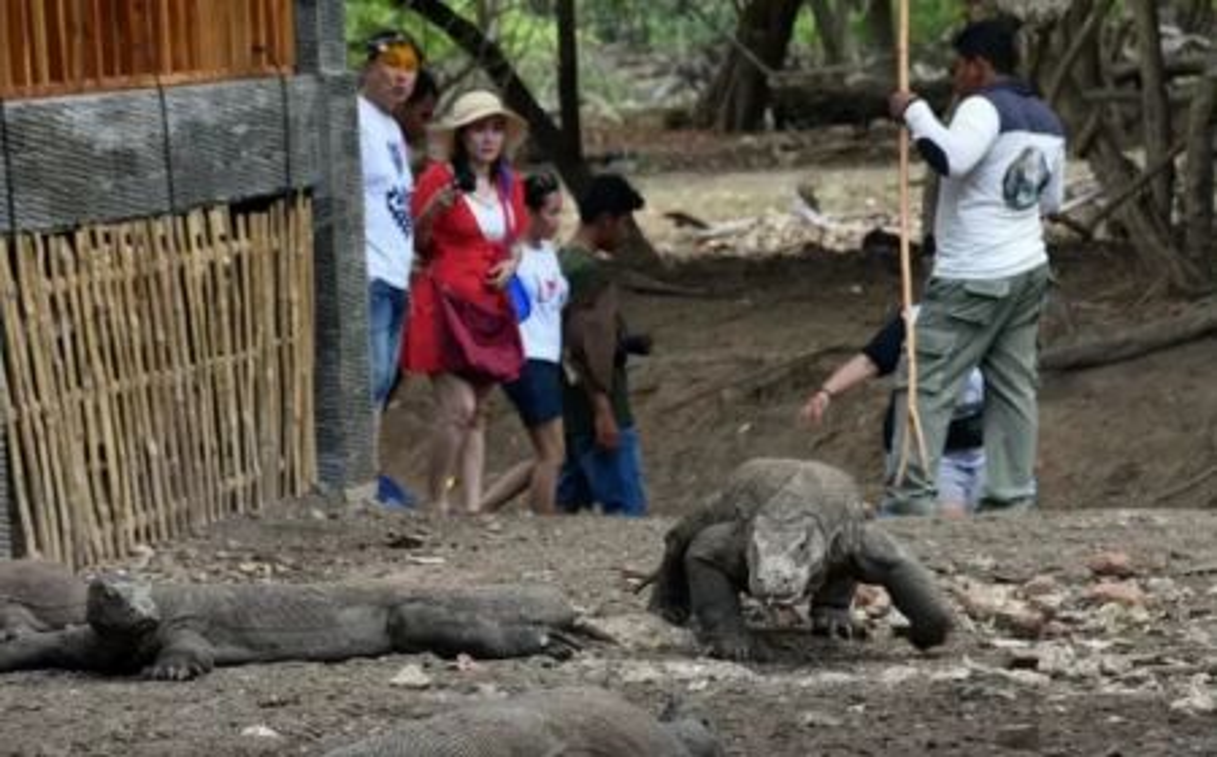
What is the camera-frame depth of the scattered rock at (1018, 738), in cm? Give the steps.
Edges: (996, 736), (1040, 736)
Real span across the line of sight ~ 8.7 cm
Span in pixels = 1040 - 996 = 44 px
Focal length ~ 4590 px
Depth = focal length * real span / span in pixels = 4590 * 8.7 / 44 = 907.6 cm
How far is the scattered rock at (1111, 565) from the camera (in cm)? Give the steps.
Edges: (1087, 566), (1135, 568)
Real span across the line of sight ~ 13.2 cm
Span in pixels = sqrt((1135 - 1087)**2 + (568 - 566)**2) = 48 px
Depth = focal length * real span / span in pixels = 4590 * 13.2 / 48 = 1262.2 cm
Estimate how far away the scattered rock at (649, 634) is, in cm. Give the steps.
Edges: (594, 628), (691, 631)
Real span across the line of sight ~ 24.0 cm
Span in pixels = sqrt((691 - 594)**2 + (631 - 628)**2) = 97 px
Depth = focal length * real span / span in pixels = 4590 * 24.0 / 97 = 1135.7 cm
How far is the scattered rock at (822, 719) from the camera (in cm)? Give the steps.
Edges: (798, 718), (840, 719)
Real span across the line of sight ~ 8.7 cm
Span in pixels = sqrt((840 - 798)**2 + (719 - 718)**2) = 42 px
Depth = focal length * real span / span in pixels = 4590 * 8.7 / 42 = 950.8 cm
